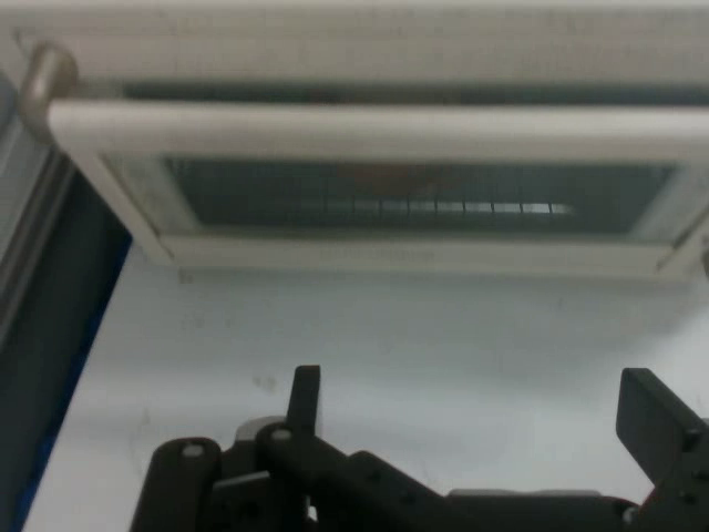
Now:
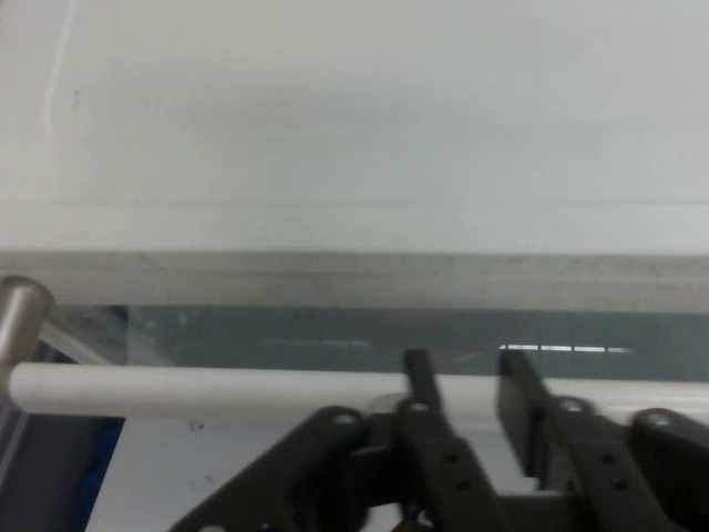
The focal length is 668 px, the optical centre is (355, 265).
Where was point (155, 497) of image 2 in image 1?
[150, 330]
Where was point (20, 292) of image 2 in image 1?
[52, 54]
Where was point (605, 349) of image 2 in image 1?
[550, 199]
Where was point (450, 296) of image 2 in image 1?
[410, 62]
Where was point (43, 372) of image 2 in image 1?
[76, 108]
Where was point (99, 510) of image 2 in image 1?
[99, 342]
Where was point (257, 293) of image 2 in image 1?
[251, 61]
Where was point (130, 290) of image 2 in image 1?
[143, 60]
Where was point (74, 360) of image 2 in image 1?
[85, 165]
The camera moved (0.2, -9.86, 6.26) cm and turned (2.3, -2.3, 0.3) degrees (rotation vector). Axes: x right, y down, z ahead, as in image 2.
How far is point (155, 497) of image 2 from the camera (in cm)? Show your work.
In image 1: (150, 330)
Lens distortion: small
Without the rotation = (150, 330) rotated by (-2.3, 2.3, -0.3) degrees = (179, 357)
Parallax in y = 357 - 497 = -140 px
Pixels from centre = 357 - 265 = 92 px
Depth = (focal length · move down - pixels from centre · move ahead) / parallax = (668 · (-9.86) - 92 · 6.26) / (-140) = (-6586.48 - 575.92) / (-140) = -7162.4 / (-140) = 51.2 cm
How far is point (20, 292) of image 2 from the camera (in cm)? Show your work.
In image 1: (52, 54)
Lens distortion: small
Without the rotation = (52, 54) rotated by (-2.3, 2.3, -0.3) degrees = (86, 88)
Parallax in y = 88 - 292 = -204 px
Pixels from centre = 88 - 265 = -177 px
Depth = (focal length · move down - pixels from centre · move ahead) / parallax = (668 · (-9.86) - (-177) · 6.26) / (-204) = (-6586.48 - (-1108.02)) / (-204) = -5478.46 / (-204) = 26.9 cm
